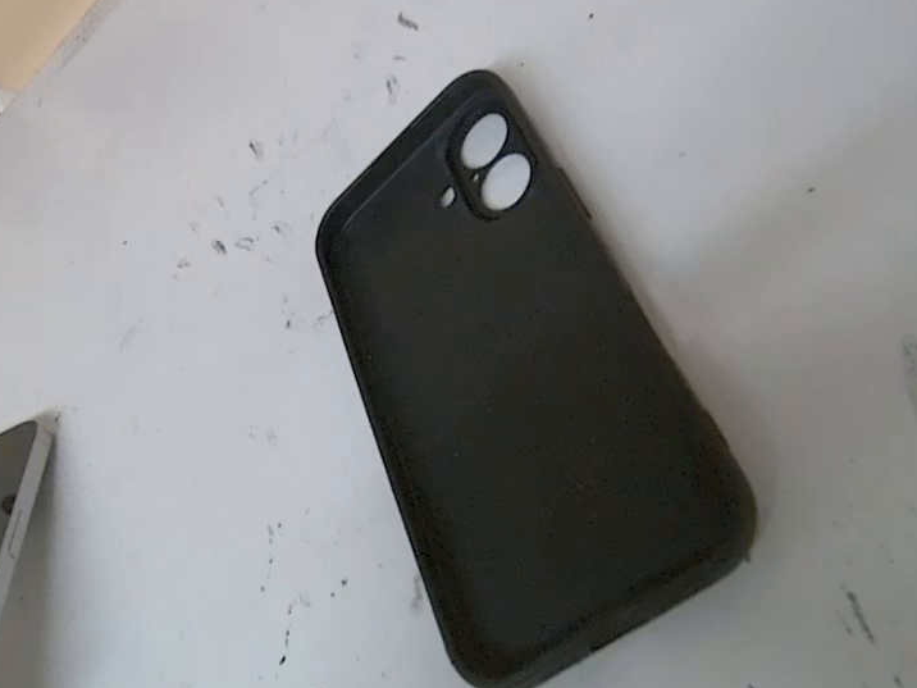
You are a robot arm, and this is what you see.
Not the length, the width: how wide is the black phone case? 75mm
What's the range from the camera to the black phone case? 196mm
